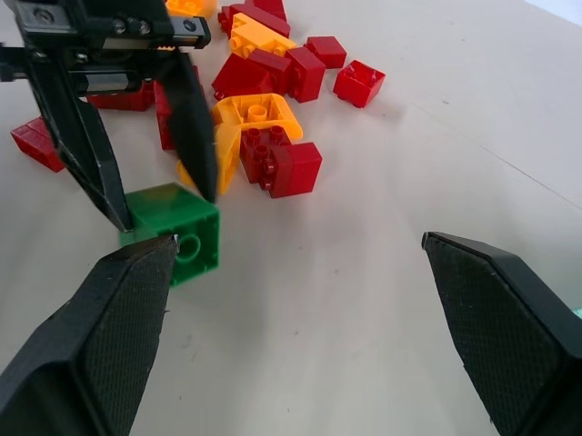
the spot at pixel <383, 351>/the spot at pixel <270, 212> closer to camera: The spot at pixel <383, 351>
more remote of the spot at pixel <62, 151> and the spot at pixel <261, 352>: The spot at pixel <261, 352>
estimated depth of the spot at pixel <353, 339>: 0.178m
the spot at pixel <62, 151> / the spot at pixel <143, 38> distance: 0.055m
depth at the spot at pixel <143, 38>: 0.144m
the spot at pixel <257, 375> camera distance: 0.162m
